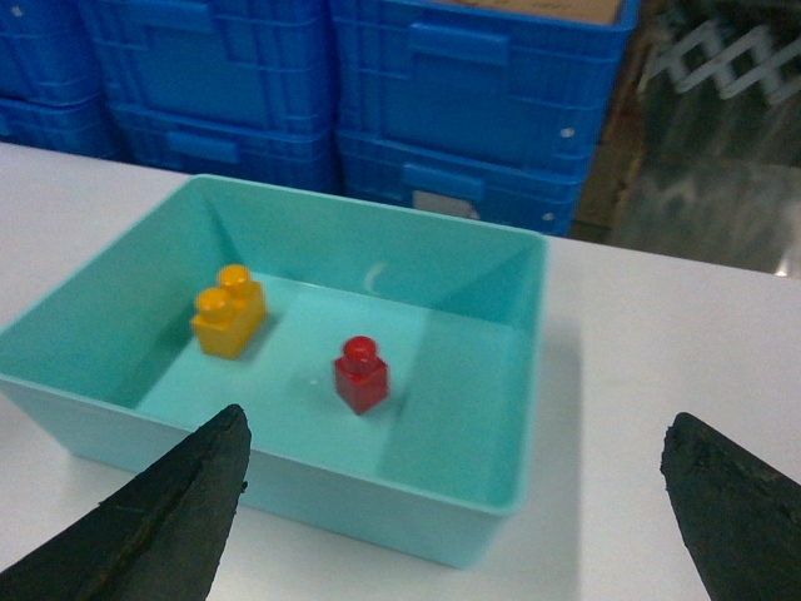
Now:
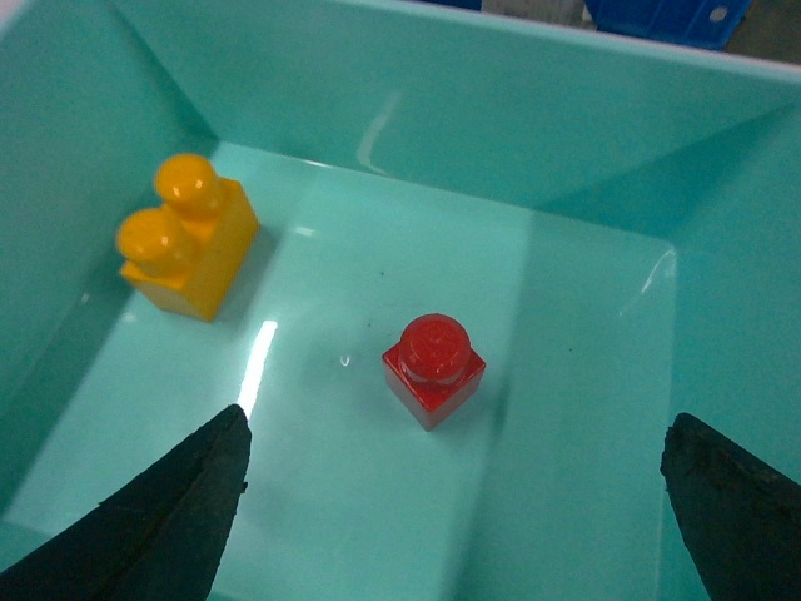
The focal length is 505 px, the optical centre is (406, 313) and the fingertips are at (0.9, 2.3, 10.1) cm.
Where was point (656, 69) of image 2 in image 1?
[480, 230]
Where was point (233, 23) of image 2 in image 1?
[269, 207]
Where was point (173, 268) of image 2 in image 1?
[221, 319]
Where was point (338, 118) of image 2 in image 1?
[319, 257]
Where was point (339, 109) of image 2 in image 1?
[320, 251]
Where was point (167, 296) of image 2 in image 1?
[212, 339]
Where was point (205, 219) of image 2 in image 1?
[241, 299]
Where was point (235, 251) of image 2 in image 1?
[253, 321]
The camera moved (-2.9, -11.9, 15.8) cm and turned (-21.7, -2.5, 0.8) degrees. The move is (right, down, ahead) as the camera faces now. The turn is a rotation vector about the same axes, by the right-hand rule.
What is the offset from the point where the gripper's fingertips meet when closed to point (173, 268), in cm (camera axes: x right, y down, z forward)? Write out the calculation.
Same point in image 1: (221, 319)
Lens distortion: small
Without the rotation = (221, 319) rotated by (21.7, 2.5, -0.8) degrees = (233, 123)
Shift in y = 123 − 268 = -145 px
Pixels from centre = 123 − 313 = -190 px
Depth = (focal length × move down − pixels from centre × move ahead) / shift = (505 × (-11.9) − (-190) × 15.8) / (-145) = (-6009.5 − (-3002)) / (-145) = -3007.5 / (-145) = 20.7 cm
Right of the camera = (x − centre x) × depth / focal length = (173 − 406) × 20.7 / 505 = -9.6 cm
Down from the camera = (y − centre y) × depth / focal length = (268 − 313) × 20.7 / 505 = -1.8 cm
From the fingertips = (right, down, depth) − fingertips = (-9.6, -1.8, 20.7) − (0.9, 2.3, 10.1) = (-10.5, -4.1, 10.6) cm
Between the fingers? no
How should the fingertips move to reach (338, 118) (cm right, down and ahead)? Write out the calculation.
Same point in image 1: (319, 257)
Lens distortion: small
Without the rotation = (319, 257) rotated by (21.7, 2.5, -0.8) degrees = (330, 47)
Shift in y = 47 − 118 = -71 px
Pixels from centre = 47 − 313 = -266 px
Depth = (focal length × move down − pixels from centre × move ahead) / shift = (505 × (-11.9) − (-266) × 15.8) / (-71) = (-6009.5 − (-4202.8)) / (-71) = -1806.7 / (-71) = 25.4 cm
Right of the camera = (x − centre x) × depth / focal length = (338 − 406) × 25.4 / 505 = -3.4 cm
Down from the camera = (y − centre y) × depth / focal length = (118 − 313) × 25.4 / 505 = -9.8 cm
From the fingertips = (right, down, depth) − fingertips = (-3.4, -9.8, 25.4) − (0.9, 2.3, 10.1) = (-4.3, -12.1, 15.3) cm
Between the fingers? no
